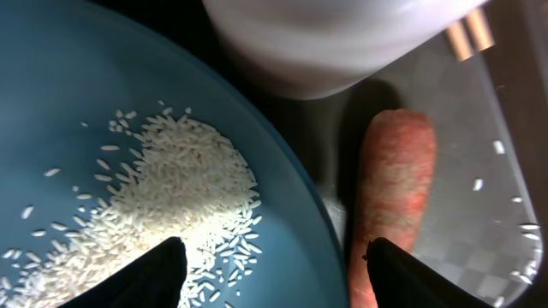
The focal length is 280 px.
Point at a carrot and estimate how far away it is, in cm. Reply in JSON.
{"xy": [398, 145], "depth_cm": 9.8}
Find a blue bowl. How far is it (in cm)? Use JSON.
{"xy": [88, 65], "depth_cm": 10.7}
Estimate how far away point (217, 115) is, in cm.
10.8
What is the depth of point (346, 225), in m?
0.130
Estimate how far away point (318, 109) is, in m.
0.119
